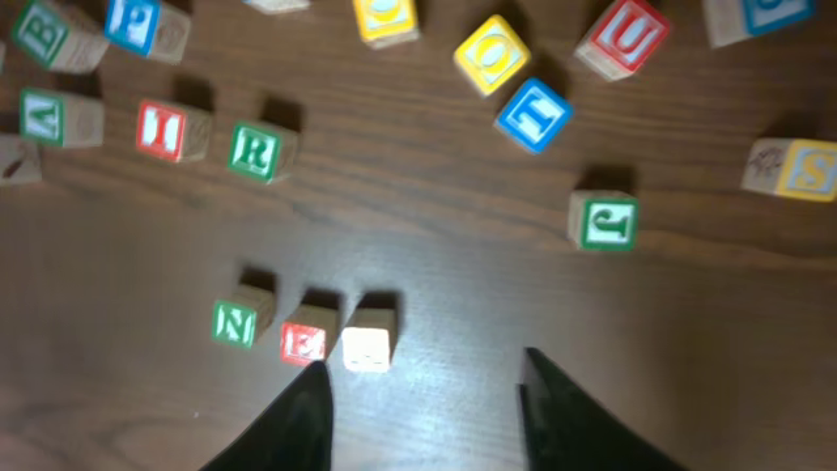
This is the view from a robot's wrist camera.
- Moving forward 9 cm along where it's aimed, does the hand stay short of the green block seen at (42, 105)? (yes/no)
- yes
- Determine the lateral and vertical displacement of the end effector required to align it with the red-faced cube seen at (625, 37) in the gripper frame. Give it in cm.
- 10.8 cm to the right, then 7.3 cm up
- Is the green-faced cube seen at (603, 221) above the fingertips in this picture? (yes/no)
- yes
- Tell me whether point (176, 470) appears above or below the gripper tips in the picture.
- below
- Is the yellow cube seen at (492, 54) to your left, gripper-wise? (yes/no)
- no
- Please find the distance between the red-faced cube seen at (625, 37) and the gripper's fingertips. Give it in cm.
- 21.3 cm
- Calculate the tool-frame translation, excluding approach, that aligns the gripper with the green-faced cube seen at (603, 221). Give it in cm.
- 10.7 cm to the right, then 2.3 cm down
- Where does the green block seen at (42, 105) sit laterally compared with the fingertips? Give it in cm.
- 23.4 cm to the left
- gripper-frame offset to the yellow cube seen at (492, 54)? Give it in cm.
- 4.1 cm to the right, then 6.4 cm up, then 17.4 cm forward
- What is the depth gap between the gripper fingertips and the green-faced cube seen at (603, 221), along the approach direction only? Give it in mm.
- 151 mm
